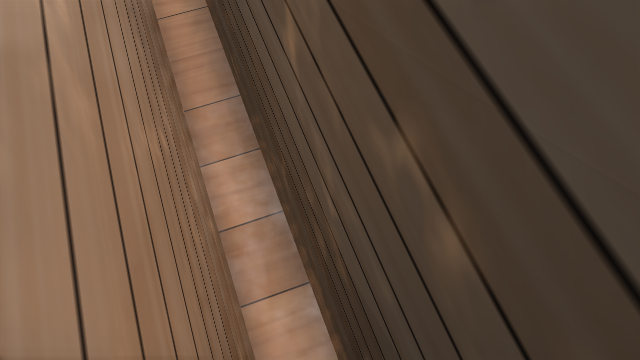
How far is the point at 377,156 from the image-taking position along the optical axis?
0.187 metres

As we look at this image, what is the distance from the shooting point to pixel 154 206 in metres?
0.284

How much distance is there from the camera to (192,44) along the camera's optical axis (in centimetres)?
93.7

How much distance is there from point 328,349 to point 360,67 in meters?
0.547

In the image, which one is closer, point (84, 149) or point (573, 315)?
point (573, 315)

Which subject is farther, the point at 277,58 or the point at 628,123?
the point at 277,58

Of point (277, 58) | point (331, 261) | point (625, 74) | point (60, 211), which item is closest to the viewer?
point (625, 74)

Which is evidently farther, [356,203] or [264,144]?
[264,144]

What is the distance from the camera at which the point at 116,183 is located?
0.696 ft

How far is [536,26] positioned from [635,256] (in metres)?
0.038

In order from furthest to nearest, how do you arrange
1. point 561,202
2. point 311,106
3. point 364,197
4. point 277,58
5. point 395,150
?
1. point 277,58
2. point 311,106
3. point 364,197
4. point 395,150
5. point 561,202

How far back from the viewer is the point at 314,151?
0.319 metres

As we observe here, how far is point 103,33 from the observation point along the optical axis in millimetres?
303

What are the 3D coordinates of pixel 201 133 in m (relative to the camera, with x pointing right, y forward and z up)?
(-0.196, 0.834, 0.077)

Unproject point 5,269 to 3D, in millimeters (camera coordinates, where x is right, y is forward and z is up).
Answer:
(-62, 99, -18)

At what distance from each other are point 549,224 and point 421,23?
0.055m

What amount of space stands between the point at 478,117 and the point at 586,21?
38 millimetres

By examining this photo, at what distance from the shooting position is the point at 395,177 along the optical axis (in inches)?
6.87

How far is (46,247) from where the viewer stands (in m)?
0.121

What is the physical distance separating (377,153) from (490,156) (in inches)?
3.19

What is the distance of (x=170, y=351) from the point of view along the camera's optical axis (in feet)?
0.690

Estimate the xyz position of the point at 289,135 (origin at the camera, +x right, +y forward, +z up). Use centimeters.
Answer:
(-2.5, 41.1, 3.6)

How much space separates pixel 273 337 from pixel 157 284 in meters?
0.465
